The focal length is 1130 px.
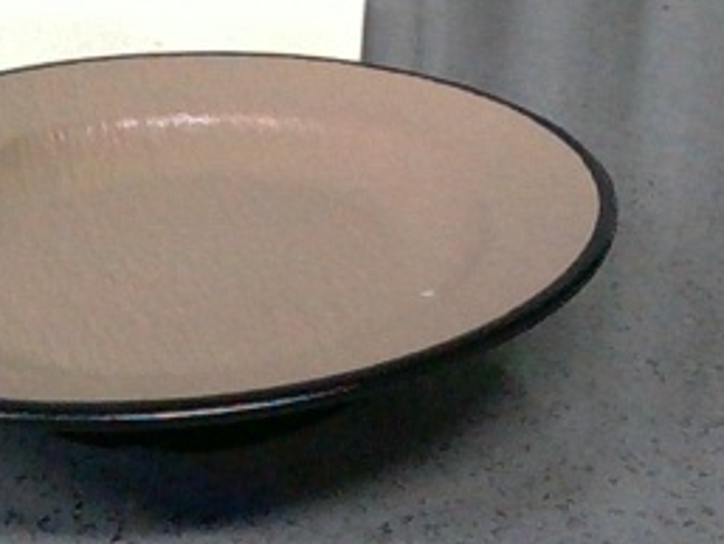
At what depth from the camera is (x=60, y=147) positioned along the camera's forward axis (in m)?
0.355

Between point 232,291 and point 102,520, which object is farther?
point 232,291

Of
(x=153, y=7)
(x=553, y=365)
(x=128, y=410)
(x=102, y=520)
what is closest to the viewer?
(x=128, y=410)

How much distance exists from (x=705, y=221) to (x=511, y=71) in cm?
19.1

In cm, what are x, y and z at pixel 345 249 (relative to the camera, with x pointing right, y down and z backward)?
(-0.5, -0.6, -32.3)

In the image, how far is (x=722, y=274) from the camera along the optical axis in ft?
1.180

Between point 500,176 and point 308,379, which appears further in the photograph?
point 500,176

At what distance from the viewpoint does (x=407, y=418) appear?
282 millimetres

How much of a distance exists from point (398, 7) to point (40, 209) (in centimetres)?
38.3

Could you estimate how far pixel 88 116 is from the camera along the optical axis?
1.196 ft

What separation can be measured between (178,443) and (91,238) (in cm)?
8.8

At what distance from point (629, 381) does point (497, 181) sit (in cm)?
6.7

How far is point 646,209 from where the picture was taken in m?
0.404

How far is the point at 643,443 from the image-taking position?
0.897 ft

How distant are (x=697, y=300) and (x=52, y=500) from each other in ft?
0.657

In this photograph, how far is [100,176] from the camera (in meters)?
0.355

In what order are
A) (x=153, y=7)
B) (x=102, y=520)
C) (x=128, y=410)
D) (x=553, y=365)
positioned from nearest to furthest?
(x=128, y=410)
(x=102, y=520)
(x=553, y=365)
(x=153, y=7)

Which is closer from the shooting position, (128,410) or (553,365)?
(128,410)

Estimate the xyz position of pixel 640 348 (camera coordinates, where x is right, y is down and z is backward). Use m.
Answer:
(0.079, 0.022, -0.316)

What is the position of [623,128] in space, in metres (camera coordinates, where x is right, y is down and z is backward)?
(0.113, -0.062, -0.489)

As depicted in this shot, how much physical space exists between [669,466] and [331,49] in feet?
1.192

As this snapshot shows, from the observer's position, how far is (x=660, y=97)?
528mm

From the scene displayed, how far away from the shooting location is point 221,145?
0.369 metres
